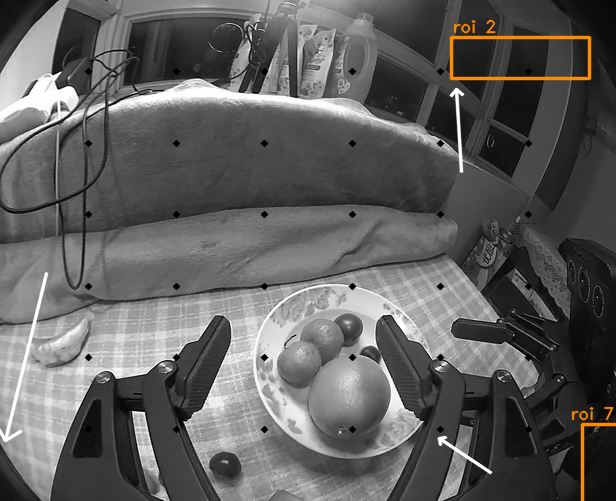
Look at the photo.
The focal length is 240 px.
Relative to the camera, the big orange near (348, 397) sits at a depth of 135 millimeters.
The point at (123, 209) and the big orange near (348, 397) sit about 277 millimeters from each other.
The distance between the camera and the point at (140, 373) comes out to 163 millimeters.
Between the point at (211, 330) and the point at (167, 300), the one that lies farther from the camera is the point at (167, 300).
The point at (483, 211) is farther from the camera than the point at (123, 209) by 333 millimeters.
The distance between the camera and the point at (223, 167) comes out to 224 millimeters.
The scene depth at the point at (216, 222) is 240 millimeters.
